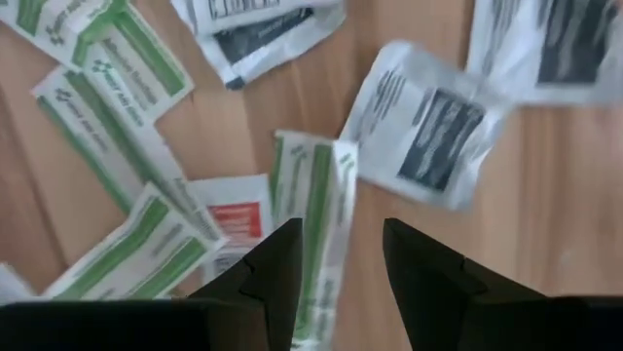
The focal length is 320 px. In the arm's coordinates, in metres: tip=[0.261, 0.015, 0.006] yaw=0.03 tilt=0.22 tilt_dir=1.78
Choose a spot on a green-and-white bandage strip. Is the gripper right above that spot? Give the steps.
Green-and-white bandage strip: at (314, 171)
Spot straight below the gripper: (346, 218)
Error right in the image: about -0.012 m
Error up in the image: about 0.019 m
Image right, in the arm's axes = (cos(yaw), sin(yaw)) = (cos(0.03), sin(0.03)) = (1.000, 0.030)
Image up, in the arm's axes = (-sin(yaw), cos(yaw)) = (-0.030, 1.000)
Move = error right * image right + error up * image up = -0.012 * (1.000, 0.030) + 0.019 * (-0.030, 1.000) = (-0.013, 0.019) m
New position = tip + move = (0.261, 0.015) + (-0.013, 0.019) = (0.248, 0.034) m
Distance to move = sqrt((-0.013)^2 + 0.019^2) = 0.023 m
Lined up (within 0.02 m)? 0.023 >= 0.02, so no
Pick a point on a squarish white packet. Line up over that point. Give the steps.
Squarish white packet: at (424, 123)
Spot straight below the gripper: (346, 218)
Error right in the image: about 0.028 m
Error up in the image: about 0.037 m
Image right, in the arm's axes = (cos(yaw), sin(yaw)) = (cos(0.03), sin(0.03)) = (1.000, 0.030)
Image up, in the arm's axes = (-sin(yaw), cos(yaw)) = (-0.030, 1.000)
Move = error right * image right + error up * image up = 0.028 * (1.000, 0.030) + 0.037 * (-0.030, 1.000) = (0.027, 0.038) m
New position = tip + move = (0.261, 0.015) + (0.027, 0.038) = (0.288, 0.053) m
Distance to move = sqrt(0.027^2 + 0.038^2) = 0.047 m
Lined up to begin with (within 0.02 m)? 0.047 >= 0.02, so no
